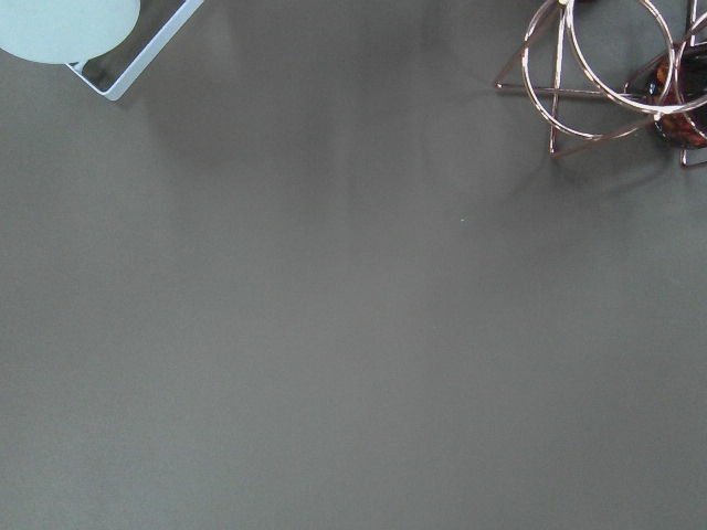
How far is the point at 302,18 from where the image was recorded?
0.350 metres

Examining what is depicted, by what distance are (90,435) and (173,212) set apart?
0.538ft

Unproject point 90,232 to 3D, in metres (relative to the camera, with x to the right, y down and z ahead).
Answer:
(-0.180, -0.024, 0.350)

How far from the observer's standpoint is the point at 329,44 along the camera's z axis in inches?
13.79

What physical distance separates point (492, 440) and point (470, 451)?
1.7 cm

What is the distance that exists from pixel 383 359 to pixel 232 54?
233mm

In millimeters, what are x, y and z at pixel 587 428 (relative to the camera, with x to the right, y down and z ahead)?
(162, 112, 358)

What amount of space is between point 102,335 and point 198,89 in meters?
0.180

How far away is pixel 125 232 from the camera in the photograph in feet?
1.150

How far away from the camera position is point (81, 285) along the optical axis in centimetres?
35.1

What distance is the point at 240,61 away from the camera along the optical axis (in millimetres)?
350

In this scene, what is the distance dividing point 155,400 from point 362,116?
24.1cm

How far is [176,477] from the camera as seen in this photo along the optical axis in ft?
1.162

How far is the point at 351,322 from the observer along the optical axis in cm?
35.4

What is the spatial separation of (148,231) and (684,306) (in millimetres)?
374

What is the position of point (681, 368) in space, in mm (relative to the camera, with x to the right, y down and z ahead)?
(228, 70, 358)

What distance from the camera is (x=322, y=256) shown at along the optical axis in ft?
1.157

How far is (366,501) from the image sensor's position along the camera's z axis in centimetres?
35.6
